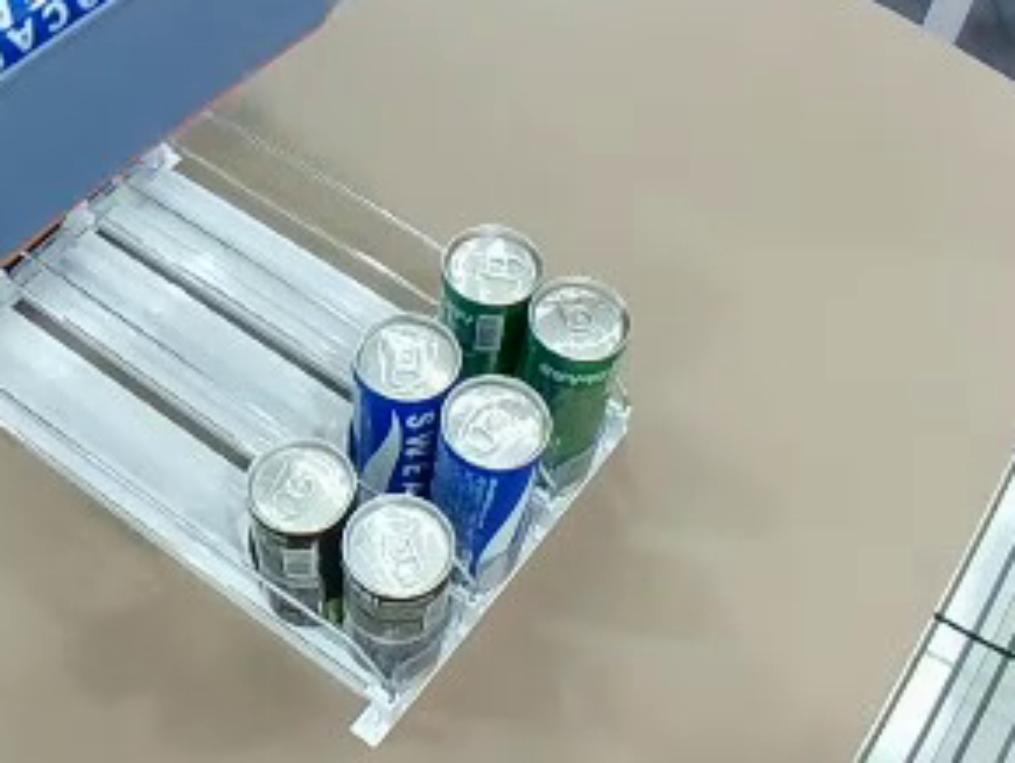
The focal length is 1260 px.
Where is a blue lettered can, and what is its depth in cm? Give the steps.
Pixel: (491, 421)
Opposite edges: (435, 478), (536, 489)
Size in pixels = sqrt((536 - 435)^2 + (489 - 478)^2) = 102 px
True size ≈ 4.9 cm
Depth = focal length * true size / size in pixels = 1260 * 4.9 / 102 = 60.5 cm
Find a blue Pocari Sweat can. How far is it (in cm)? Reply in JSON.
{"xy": [33, 1], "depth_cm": 60.3}
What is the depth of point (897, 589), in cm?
71.7
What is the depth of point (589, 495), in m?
0.734
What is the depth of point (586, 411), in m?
0.653
